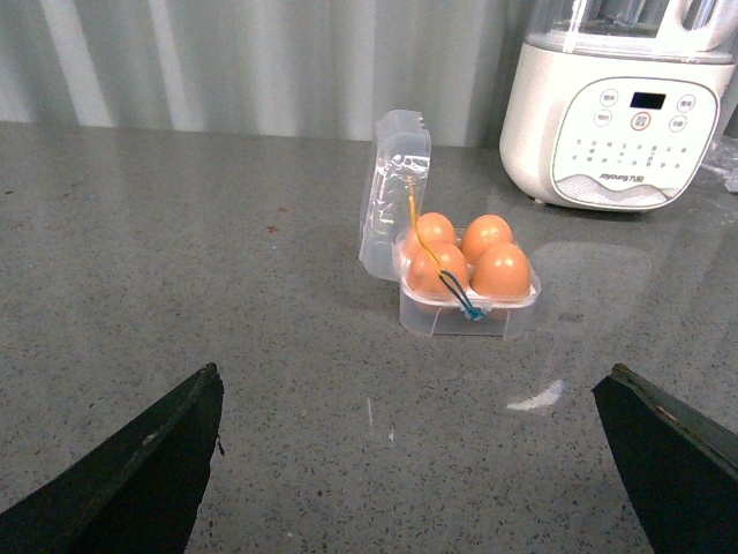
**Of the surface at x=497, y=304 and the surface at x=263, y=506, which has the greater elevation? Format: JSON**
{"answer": "surface at x=497, y=304"}

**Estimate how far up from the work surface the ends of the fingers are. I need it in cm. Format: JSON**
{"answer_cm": 13.5}

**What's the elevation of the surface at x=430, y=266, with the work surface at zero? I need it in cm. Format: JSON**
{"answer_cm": 5.2}

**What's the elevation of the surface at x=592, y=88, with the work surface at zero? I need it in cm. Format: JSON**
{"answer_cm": 14.0}

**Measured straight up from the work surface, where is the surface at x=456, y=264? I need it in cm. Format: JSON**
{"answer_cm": 5.5}

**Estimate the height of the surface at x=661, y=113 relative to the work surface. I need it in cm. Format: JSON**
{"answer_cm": 12.1}

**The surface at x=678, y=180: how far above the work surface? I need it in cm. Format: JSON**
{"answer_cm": 5.7}

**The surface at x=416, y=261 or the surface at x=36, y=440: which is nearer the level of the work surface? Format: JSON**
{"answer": "surface at x=36, y=440"}

